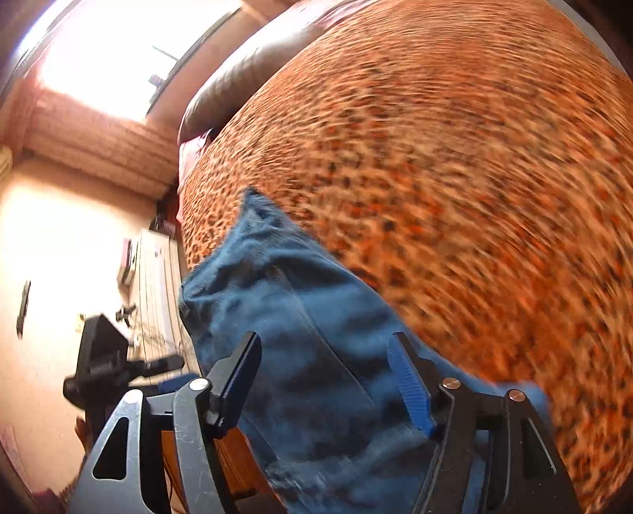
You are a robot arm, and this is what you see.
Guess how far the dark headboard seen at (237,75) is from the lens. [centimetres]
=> It's roughly 46.5 centimetres from the lens.
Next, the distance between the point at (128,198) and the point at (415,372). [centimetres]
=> About 323.7 centimetres.
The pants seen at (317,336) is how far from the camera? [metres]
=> I'd say 0.164 metres.
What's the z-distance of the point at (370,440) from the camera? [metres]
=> 0.128 metres or so.
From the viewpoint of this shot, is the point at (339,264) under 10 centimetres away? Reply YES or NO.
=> NO.
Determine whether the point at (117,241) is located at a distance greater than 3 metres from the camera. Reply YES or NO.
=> NO.
